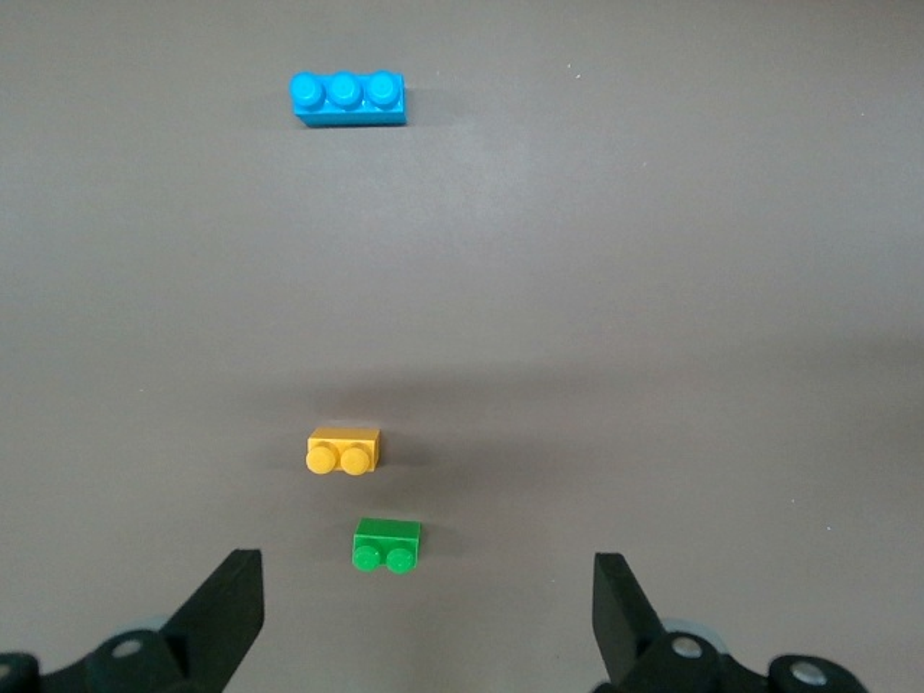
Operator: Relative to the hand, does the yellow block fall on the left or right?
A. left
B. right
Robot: A. left
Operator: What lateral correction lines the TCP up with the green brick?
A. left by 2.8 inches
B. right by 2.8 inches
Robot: A. left by 2.8 inches
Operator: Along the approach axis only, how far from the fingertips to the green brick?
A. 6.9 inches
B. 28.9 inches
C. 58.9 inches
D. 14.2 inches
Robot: D. 14.2 inches
